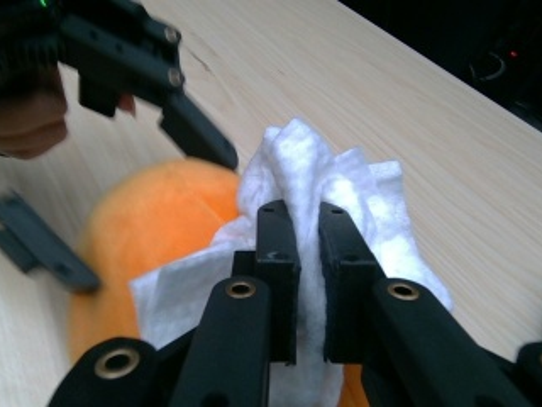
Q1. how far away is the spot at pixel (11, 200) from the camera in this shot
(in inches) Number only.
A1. 4.5

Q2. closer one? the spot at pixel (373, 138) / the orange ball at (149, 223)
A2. orange ball at (149, 223)

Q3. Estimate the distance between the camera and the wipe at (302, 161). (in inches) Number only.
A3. 4.5

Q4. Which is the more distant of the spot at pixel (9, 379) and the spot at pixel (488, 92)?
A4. spot at pixel (488, 92)

